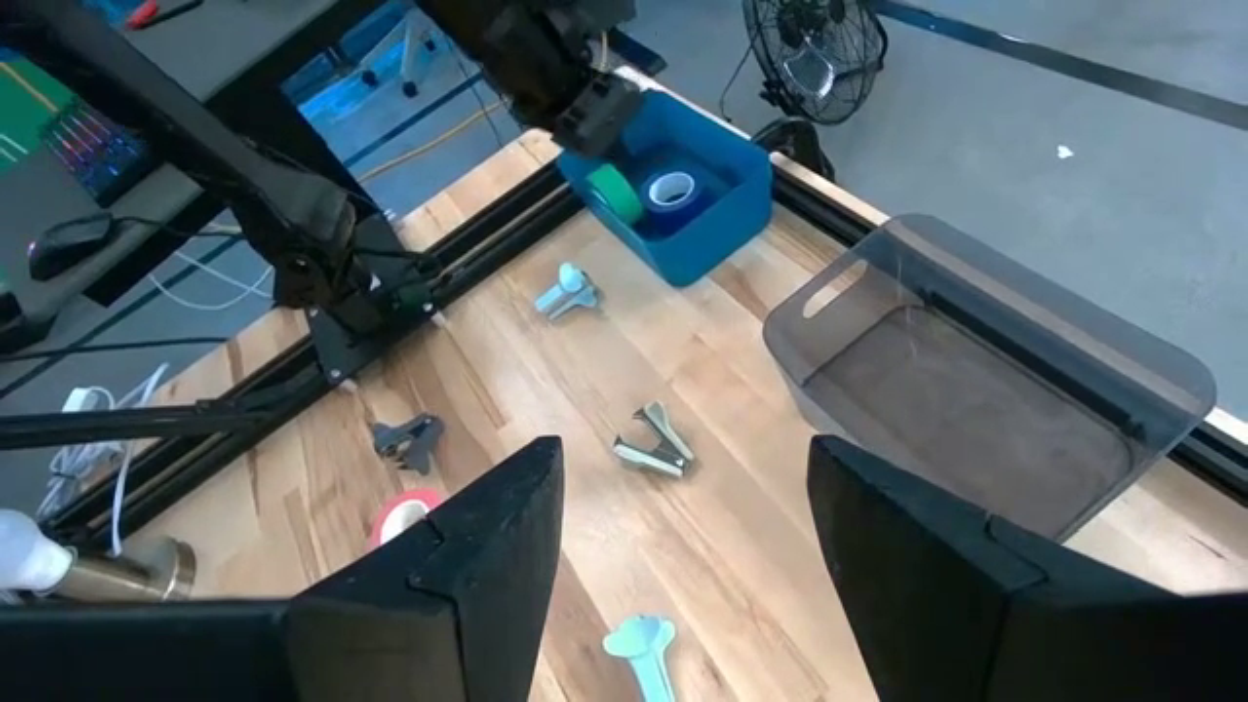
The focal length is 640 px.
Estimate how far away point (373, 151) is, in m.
2.81
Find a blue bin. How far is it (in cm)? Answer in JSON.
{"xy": [673, 139], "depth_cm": 64.1}
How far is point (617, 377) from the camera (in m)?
0.52
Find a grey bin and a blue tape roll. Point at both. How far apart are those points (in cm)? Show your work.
Grey bin: pixel (956, 363), depth ≈ 43.0 cm
Blue tape roll: pixel (673, 194), depth ≈ 59.0 cm
Gap in the image plane ≈ 24.0 cm
Depth gap = 59.0 - 43.0 = 16.0 cm
Total distance = sqrt(gap in the image plane^2 + depth gap^2) = sqrt(24.0^2 + 16.0^2) = 28.8 cm
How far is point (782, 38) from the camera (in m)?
1.66
